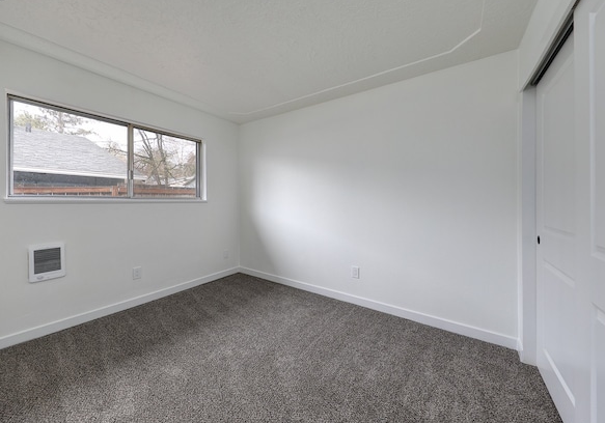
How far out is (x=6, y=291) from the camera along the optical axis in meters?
1.82

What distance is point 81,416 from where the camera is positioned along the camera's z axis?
1.24 metres

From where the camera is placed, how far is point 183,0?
1.53 meters

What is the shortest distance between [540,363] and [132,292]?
363 cm

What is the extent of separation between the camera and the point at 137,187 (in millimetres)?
2744

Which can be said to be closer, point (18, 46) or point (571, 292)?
point (571, 292)

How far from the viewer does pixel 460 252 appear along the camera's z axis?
2270 millimetres

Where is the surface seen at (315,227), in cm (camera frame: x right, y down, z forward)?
(16, 21, 314)

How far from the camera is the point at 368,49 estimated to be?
207cm

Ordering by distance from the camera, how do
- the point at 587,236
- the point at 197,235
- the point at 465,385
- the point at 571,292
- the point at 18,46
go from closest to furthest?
the point at 587,236 < the point at 571,292 < the point at 465,385 < the point at 18,46 < the point at 197,235

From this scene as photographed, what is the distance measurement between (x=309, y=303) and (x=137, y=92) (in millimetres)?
3067

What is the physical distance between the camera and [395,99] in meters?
2.58

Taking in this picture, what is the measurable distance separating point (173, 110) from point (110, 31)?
1269 millimetres

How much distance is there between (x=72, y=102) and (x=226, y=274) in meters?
2.69

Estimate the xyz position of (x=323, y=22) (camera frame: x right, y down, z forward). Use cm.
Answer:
(13, -131, 176)

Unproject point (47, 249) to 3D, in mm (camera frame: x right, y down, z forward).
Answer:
(-2248, 335, 2016)

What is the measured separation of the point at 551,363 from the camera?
154 centimetres

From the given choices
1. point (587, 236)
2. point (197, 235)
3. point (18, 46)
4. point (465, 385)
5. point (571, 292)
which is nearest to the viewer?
point (587, 236)

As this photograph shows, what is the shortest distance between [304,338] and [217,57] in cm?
255

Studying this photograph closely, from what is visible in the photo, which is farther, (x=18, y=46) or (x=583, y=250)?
(x=18, y=46)

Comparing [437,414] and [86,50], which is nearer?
[437,414]

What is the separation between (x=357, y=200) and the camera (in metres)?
2.81

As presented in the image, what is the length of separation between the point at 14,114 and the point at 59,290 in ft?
5.07
